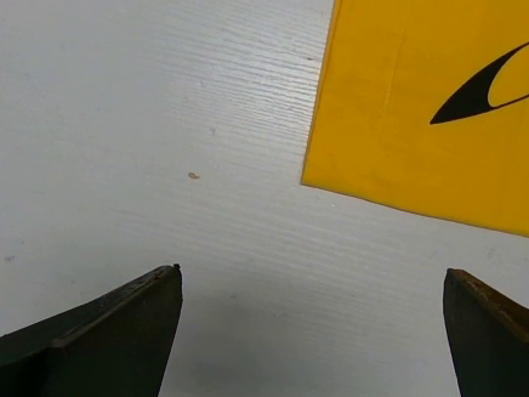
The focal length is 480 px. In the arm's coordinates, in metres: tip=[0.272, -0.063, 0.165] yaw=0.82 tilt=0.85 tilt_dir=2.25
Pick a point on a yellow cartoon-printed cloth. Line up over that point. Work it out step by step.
Yellow cartoon-printed cloth: at (496, 96)
Spot straight below the gripper: (282, 240)
Error right in the picture ≈ 0.138 m
Error up in the picture ≈ 0.093 m
Picture right, in the arm's axes = (cos(yaw), sin(yaw)) = (cos(0.82), sin(0.82)) = (0.682, 0.731)
Picture up, in the arm's axes = (-sin(yaw), cos(yaw)) = (-0.731, 0.682)
Move = error right × picture right + error up × picture up = 0.138 × (0.682, 0.731) + 0.093 × (-0.731, 0.682) = (0.026, 0.164) m
Goal = tip + move = (0.272, -0.063) + (0.026, 0.164) = (0.298, 0.101) m
Length of the move = √(0.026² + 0.164²) = 0.166 m
Lined up already (within 0.02 m)? 0.166 ≥ 0.02, so no
